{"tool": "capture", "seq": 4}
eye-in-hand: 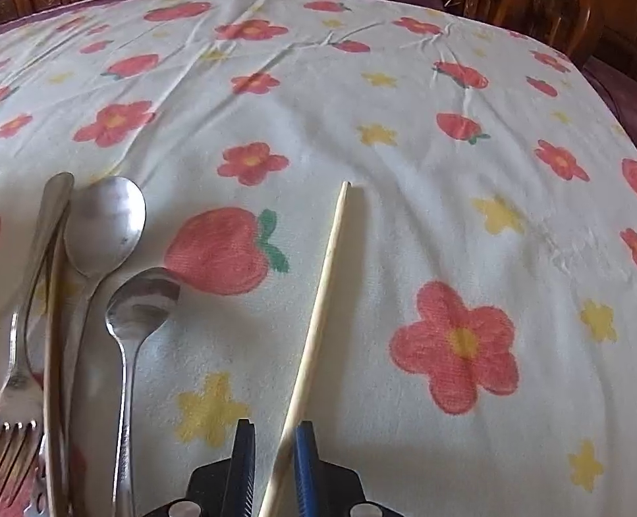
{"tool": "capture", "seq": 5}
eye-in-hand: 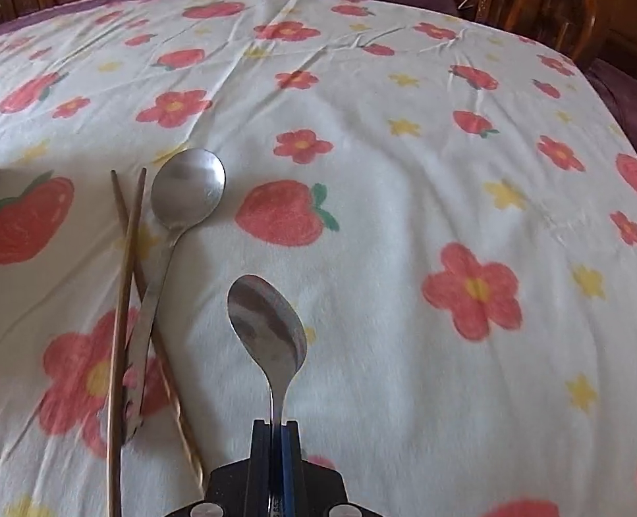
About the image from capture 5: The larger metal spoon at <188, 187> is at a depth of 0.213 meters.
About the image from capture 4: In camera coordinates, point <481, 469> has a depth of 0.122 meters.
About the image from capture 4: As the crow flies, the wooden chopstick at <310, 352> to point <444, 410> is 0.054 meters.
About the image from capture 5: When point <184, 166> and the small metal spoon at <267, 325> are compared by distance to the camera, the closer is the small metal spoon at <267, 325>.
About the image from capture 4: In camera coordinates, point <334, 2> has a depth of 0.427 meters.
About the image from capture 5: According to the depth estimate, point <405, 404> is 0.157 meters from the camera.
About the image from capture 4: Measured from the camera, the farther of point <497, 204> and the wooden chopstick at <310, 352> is point <497, 204>.
